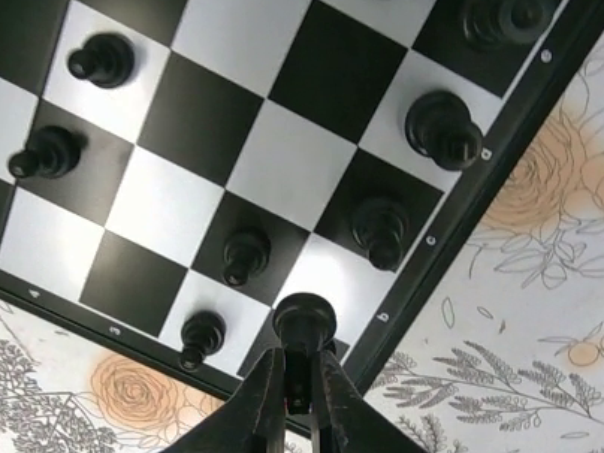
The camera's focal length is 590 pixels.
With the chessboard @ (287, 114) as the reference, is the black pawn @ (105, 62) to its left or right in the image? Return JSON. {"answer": "left"}
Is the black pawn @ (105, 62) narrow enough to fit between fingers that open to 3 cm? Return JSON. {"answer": true}
